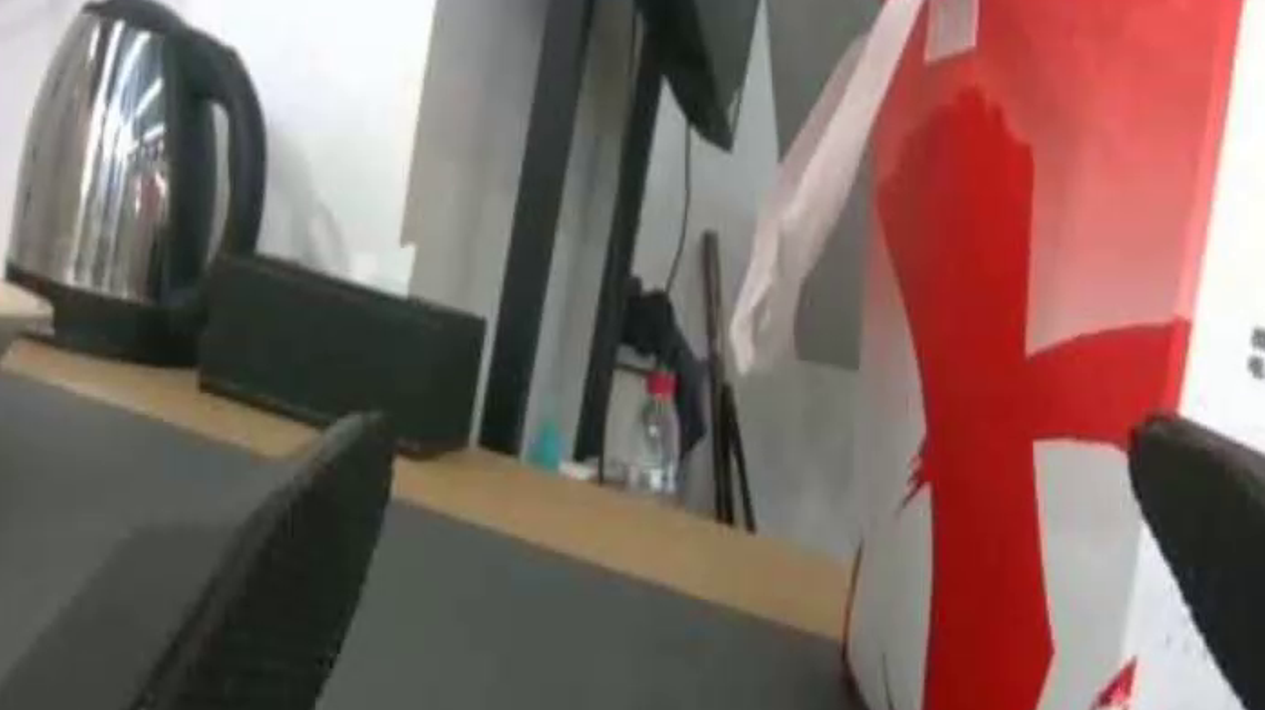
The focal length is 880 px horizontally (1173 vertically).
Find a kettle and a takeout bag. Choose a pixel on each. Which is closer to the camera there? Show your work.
Kettle: at (115, 194), depth ≈ 76.5 cm
Takeout bag: at (1207, 125), depth ≈ 27.5 cm
Depths: 27.5 < 76.5
Closer to the camera: takeout bag
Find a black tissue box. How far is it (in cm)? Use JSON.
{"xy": [301, 343], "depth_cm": 76.4}
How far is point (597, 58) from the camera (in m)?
1.114
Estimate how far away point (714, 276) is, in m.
2.658
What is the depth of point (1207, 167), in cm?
27.6
